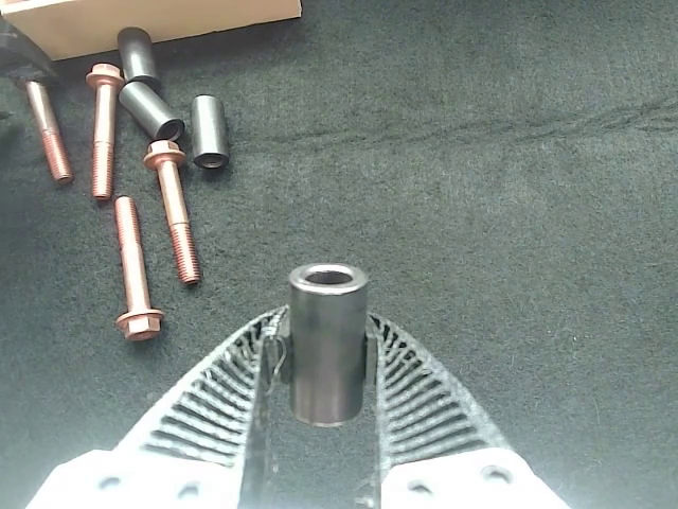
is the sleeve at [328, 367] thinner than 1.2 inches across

yes

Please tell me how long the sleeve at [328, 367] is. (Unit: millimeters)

40

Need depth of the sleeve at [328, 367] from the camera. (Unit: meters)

0.114

